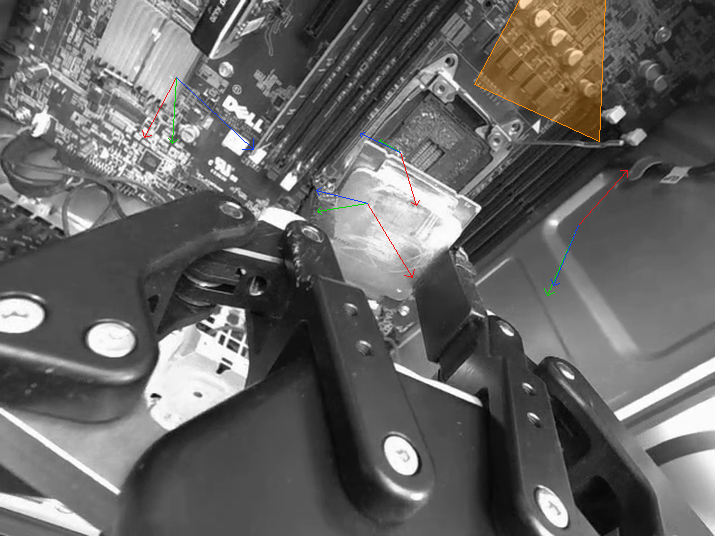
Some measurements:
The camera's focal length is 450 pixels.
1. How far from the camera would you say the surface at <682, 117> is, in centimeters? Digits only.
24.8
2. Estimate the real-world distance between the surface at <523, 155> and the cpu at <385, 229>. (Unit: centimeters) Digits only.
16.6
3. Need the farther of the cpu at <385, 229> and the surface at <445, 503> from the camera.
cpu at <385, 229>
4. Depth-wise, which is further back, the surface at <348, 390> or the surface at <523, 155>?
surface at <523, 155>
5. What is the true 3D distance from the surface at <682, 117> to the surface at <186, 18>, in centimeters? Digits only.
27.9
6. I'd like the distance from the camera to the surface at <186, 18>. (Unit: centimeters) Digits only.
23.2
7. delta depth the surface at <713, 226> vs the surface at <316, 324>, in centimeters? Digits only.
12.1
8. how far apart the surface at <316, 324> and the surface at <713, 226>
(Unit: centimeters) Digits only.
21.3
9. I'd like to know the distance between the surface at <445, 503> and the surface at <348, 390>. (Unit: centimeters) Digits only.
2.2
